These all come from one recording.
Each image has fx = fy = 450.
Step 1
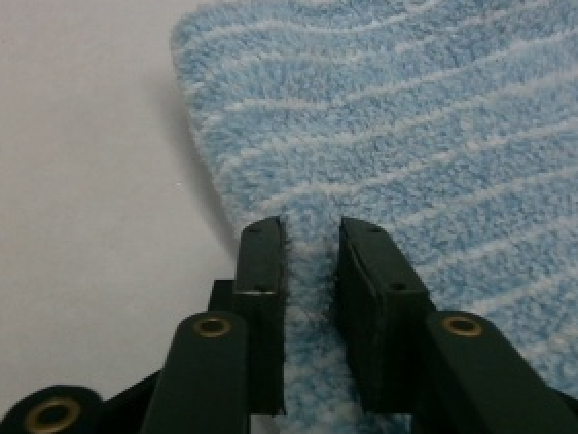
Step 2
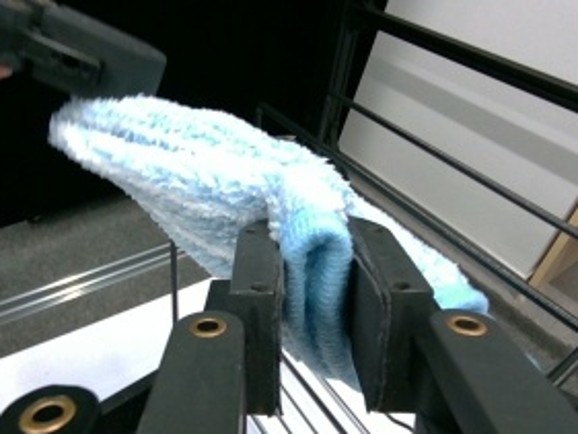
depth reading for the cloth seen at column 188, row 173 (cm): 13
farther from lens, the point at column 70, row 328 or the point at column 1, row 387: point at column 70, row 328
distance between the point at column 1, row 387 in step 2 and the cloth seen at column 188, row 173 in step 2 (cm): 36
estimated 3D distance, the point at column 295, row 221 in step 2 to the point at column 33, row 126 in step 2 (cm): 126
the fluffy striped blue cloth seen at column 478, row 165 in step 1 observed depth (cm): 10
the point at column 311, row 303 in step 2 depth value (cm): 9
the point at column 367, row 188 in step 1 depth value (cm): 10
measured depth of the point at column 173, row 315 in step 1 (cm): 11
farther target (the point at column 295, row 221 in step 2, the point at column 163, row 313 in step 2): point at column 163, row 313 in step 2
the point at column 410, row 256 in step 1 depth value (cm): 9
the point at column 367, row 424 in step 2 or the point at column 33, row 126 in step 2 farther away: point at column 33, row 126 in step 2
